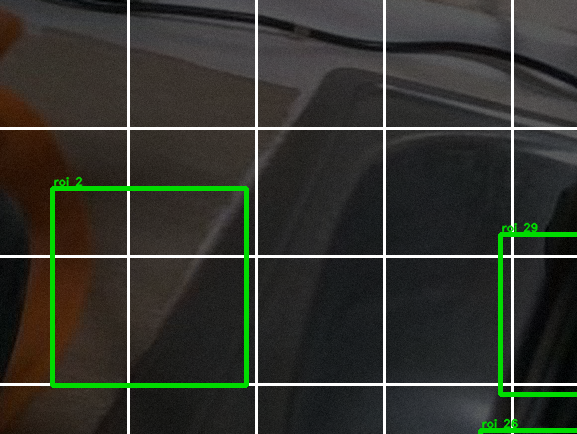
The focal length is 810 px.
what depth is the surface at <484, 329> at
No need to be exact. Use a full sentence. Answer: Looking through the camera, the surface at <484, 329> is about 0.46 meters away.
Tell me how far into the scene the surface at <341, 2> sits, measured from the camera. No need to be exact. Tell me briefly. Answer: The depth of the surface at <341, 2> is 0.52 meters.
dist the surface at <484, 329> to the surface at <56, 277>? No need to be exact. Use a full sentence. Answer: In the real scene, the surface at <484, 329> and the surface at <56, 277> are separated by 0.31 meters, point to point.
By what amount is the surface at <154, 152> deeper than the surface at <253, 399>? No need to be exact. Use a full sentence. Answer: The additional distance from the camera to the surface at <154, 152>, beyond the surface at <253, 399>, is 0.11 meters.
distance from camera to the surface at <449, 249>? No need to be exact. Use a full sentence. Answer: The surface at <449, 249> has a depth from the camera of 0.43 meters.
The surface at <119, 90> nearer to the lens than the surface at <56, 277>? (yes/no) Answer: no
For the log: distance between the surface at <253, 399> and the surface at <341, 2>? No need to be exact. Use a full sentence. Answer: The 3D distance between the surface at <253, 399> and the surface at <341, 2> comes to 0.37 meters.
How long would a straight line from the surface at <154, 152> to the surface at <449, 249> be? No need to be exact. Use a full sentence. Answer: Measured in 3D, the distance from the surface at <154, 152> to the surface at <449, 249> is 0.19 meters.
